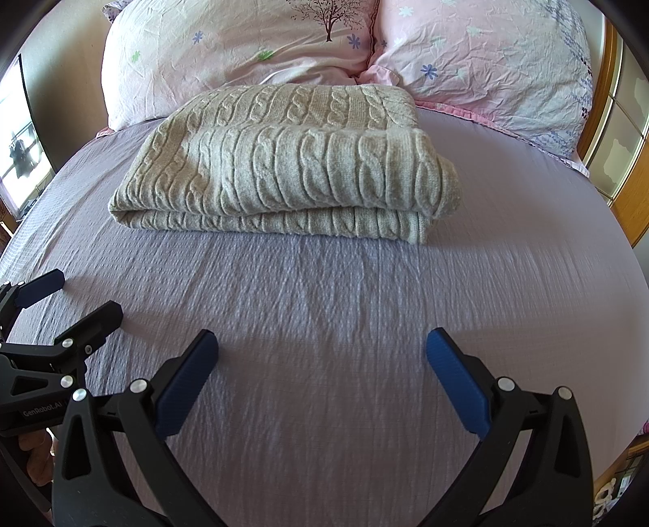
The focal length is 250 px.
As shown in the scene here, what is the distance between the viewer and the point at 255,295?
162 mm

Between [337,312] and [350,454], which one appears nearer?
[350,454]

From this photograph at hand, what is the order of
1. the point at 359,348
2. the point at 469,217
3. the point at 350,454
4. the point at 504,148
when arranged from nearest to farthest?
the point at 350,454 < the point at 359,348 < the point at 469,217 < the point at 504,148

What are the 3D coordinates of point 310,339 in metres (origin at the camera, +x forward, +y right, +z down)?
(0.144, -0.006, 0.043)

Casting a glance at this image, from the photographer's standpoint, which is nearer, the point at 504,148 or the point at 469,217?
the point at 469,217

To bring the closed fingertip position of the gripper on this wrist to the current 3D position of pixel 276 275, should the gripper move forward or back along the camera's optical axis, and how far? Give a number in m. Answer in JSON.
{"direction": "forward", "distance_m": 0.039}

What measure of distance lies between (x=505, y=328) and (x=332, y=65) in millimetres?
377

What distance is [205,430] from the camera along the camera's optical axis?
11.3 cm

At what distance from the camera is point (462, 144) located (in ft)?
0.81

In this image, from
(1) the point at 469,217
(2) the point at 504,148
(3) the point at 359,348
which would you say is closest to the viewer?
(3) the point at 359,348

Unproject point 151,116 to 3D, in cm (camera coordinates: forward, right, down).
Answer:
(31.3, -30.1, -26.7)

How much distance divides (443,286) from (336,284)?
0.245 ft

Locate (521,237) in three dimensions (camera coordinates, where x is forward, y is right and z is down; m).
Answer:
(0.183, 0.194, -0.027)

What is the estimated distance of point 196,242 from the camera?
186 mm

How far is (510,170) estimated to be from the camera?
9.27 inches

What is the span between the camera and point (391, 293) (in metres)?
0.16

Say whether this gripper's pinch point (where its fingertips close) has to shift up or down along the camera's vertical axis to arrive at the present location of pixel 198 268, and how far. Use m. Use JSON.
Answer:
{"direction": "up", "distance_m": 0.034}

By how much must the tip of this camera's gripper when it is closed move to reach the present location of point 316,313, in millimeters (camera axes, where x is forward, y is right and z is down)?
(24, -3, -7)

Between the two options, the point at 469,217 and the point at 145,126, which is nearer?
the point at 469,217

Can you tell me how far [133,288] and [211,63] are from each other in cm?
32.5

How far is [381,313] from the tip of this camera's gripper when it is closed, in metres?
0.04

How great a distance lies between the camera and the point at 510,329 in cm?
14.0

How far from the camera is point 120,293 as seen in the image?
0.16 meters

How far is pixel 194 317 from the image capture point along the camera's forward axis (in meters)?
0.15

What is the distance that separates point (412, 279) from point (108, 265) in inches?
10.46

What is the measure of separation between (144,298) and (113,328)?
36 mm

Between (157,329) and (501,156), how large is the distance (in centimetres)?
41.9
